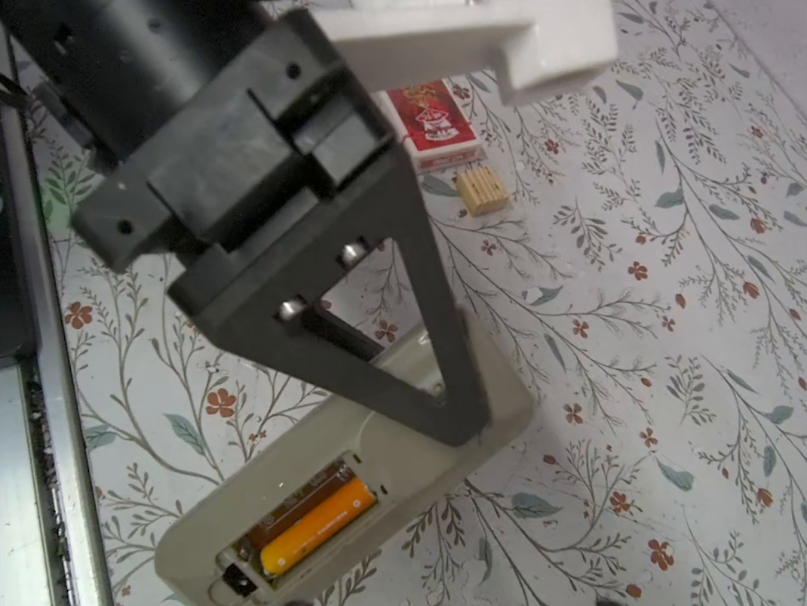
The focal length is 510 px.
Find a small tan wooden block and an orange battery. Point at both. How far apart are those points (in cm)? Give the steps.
Small tan wooden block: pixel (481, 189), depth ≈ 37.9 cm
Orange battery: pixel (350, 499), depth ≈ 16.3 cm
Offset across the image ≈ 16.3 cm
Depth offset = 37.9 − 16.3 = 21.6 cm
Straight-line distance = √(offset across the image² + depth offset²) = √(16.3² + 21.6²) = 27.1 cm
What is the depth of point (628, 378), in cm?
35.6
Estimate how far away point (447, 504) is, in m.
0.29
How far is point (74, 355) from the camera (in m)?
0.28
